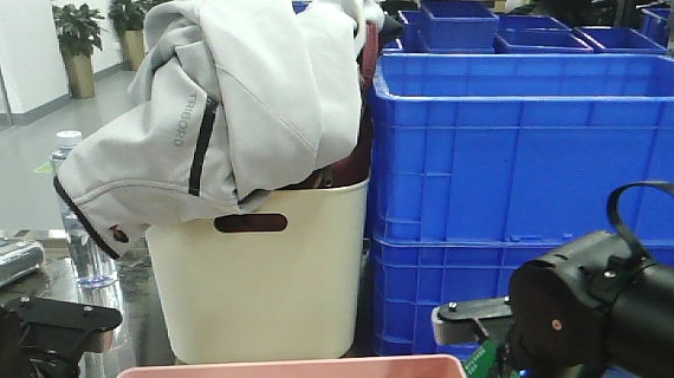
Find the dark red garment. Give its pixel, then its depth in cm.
(354, 171), 63.8 cm
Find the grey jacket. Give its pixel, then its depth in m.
(235, 96), 0.482 m
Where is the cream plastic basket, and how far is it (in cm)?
(276, 279), 64.9 cm
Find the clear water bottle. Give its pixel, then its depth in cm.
(95, 277), 89.5 cm
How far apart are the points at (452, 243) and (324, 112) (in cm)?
21.0
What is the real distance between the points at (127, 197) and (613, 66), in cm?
71.2
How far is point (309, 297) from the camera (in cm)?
66.2
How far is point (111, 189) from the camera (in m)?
0.512
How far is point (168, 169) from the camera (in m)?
0.496
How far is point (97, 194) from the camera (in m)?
0.510
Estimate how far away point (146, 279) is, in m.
0.918
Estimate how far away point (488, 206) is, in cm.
62.7
